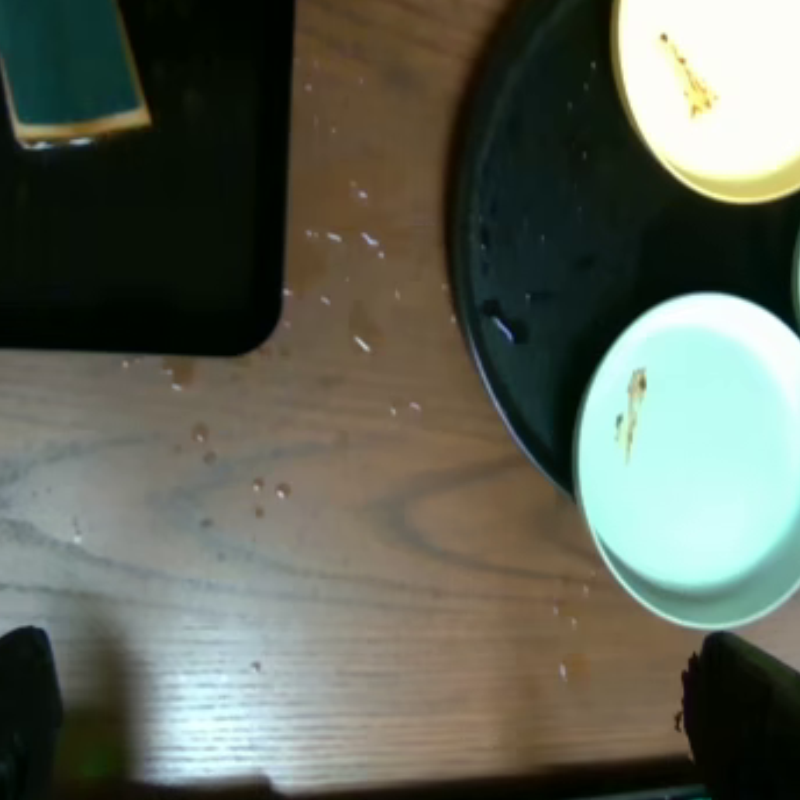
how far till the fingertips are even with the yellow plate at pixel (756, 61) Around 39.0 cm.
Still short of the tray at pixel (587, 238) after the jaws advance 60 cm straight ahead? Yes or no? No.
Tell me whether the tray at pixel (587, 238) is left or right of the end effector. Right.
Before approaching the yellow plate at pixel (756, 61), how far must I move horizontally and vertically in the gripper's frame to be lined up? 21.5 cm right, 6.0 cm up.
